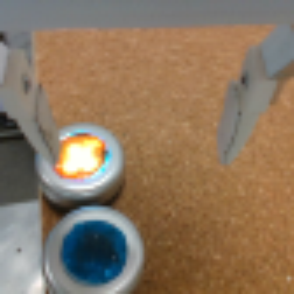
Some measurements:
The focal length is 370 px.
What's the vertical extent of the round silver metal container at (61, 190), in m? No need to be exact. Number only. 0.04
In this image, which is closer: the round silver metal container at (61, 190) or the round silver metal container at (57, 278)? round silver metal container at (57, 278)
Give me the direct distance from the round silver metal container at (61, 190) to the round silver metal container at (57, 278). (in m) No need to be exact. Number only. 0.06
